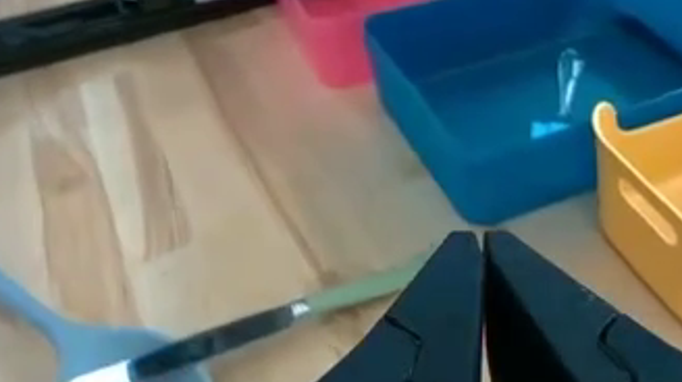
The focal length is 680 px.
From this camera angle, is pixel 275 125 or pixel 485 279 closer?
pixel 485 279

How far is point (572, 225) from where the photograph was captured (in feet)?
1.355

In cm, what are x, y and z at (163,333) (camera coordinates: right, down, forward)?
(-9.6, 7.8, 39.3)

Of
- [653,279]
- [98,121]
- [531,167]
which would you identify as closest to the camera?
[653,279]

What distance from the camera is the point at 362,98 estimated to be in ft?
1.777

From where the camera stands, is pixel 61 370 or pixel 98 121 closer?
pixel 61 370

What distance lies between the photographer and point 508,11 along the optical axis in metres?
0.534

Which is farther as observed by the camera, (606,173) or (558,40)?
(558,40)

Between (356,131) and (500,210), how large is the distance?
140 millimetres

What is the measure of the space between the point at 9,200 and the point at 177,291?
160mm

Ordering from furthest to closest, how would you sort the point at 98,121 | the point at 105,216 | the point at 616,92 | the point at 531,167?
the point at 98,121 > the point at 616,92 > the point at 105,216 > the point at 531,167

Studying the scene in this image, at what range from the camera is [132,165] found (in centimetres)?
50.9

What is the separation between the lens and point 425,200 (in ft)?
1.469

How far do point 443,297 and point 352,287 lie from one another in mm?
309

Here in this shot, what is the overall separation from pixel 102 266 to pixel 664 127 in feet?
1.167

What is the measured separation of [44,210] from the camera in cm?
48.2

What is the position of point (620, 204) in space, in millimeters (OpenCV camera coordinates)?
(154, 8, 358)

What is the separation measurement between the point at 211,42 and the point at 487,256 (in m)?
0.575

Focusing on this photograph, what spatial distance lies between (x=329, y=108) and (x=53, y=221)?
0.680ft

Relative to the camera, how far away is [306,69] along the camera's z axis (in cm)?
58.3

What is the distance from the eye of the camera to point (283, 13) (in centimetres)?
65.7

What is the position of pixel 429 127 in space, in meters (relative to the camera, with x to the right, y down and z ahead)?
(0.056, -0.040, 0.421)

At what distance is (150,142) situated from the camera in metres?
0.528
